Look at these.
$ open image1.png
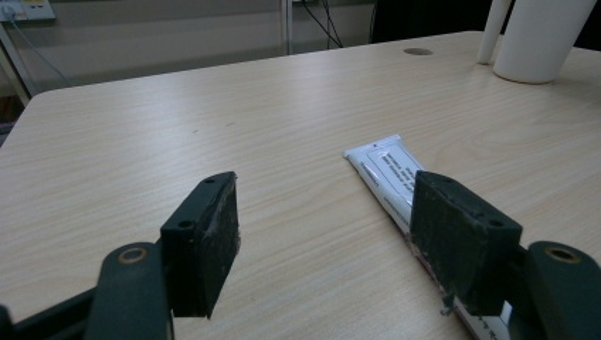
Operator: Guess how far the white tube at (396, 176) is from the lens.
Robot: about 19.1 cm
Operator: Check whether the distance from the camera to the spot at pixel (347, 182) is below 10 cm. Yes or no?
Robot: no
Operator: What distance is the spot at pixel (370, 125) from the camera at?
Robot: about 28.8 cm
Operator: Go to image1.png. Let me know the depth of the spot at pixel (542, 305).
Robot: about 5.4 cm
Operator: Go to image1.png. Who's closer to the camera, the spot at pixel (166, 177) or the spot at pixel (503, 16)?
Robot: the spot at pixel (166, 177)
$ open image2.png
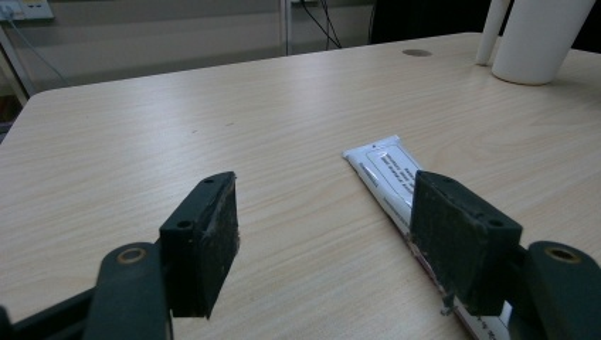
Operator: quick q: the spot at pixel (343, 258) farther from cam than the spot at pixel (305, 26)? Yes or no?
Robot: no
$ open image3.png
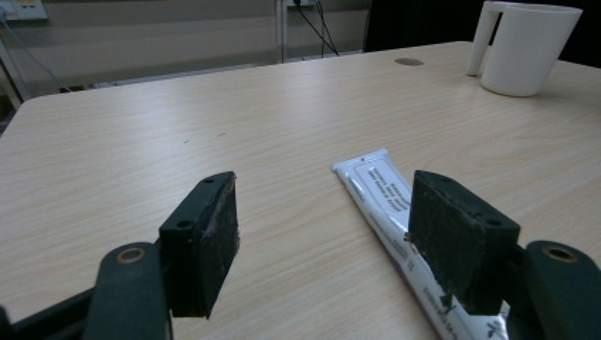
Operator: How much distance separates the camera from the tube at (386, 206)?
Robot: about 18.4 cm
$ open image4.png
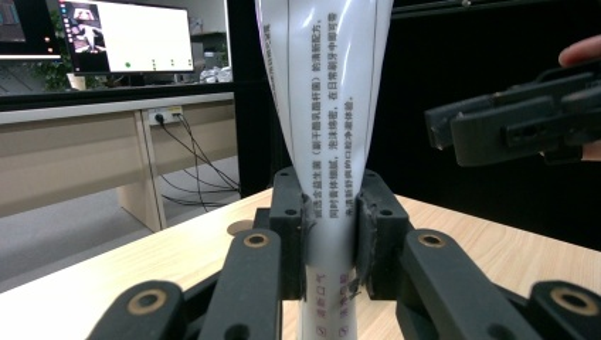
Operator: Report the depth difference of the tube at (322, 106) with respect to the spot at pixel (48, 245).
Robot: about -150.3 cm
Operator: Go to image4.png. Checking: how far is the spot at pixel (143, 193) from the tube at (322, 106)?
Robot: about 178.4 cm
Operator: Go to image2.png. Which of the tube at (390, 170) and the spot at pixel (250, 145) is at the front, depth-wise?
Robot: the tube at (390, 170)
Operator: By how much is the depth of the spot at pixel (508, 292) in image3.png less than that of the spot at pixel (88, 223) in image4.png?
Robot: 173.7 cm
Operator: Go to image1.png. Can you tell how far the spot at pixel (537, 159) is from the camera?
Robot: about 23.9 cm
